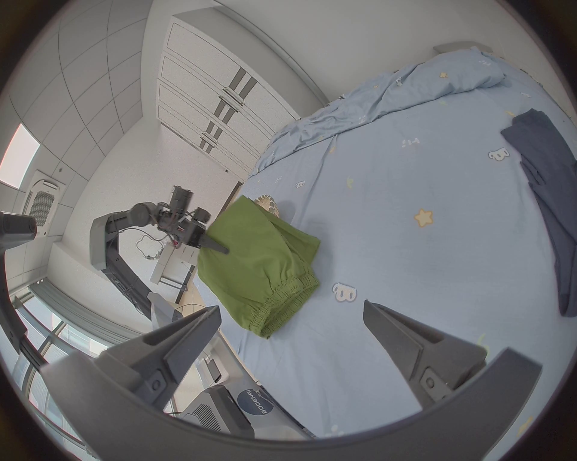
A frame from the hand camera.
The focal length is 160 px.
Which lies at the greater depth: the spot at (242, 144) or the spot at (342, 264)? -> The spot at (242, 144)
The spot at (160, 248) or the spot at (315, 236): which one is nearer the camera? -> The spot at (315, 236)
The spot at (202, 141) vs the spot at (280, 156): is the first one nearer the camera? Write 1 for yes and 0 for no. -> 0
